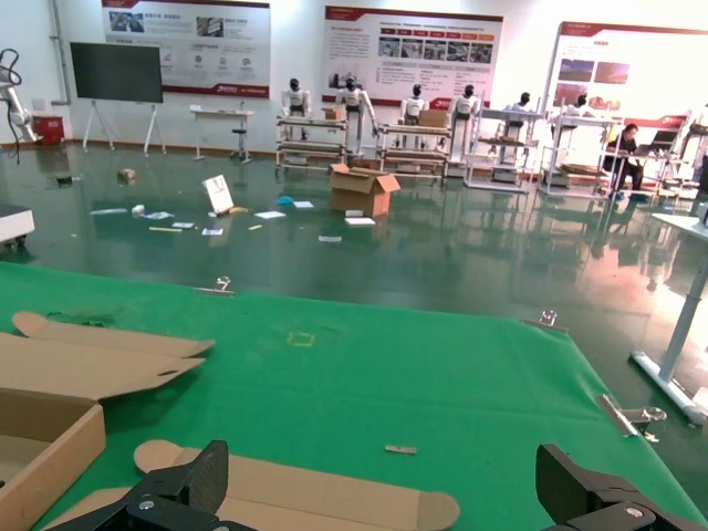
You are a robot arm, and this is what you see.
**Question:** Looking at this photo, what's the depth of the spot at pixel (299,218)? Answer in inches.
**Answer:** About 166.0in.

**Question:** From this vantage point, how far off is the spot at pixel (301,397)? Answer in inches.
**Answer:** Its depth is about 21.2in.

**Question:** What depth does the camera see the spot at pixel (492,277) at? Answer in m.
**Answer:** Estimated at 3.170m.

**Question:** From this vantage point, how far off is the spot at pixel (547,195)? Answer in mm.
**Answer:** That's 5671mm.

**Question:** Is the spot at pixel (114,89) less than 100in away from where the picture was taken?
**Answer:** No

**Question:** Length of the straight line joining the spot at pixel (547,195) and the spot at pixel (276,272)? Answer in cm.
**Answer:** I'd say 417.0cm.

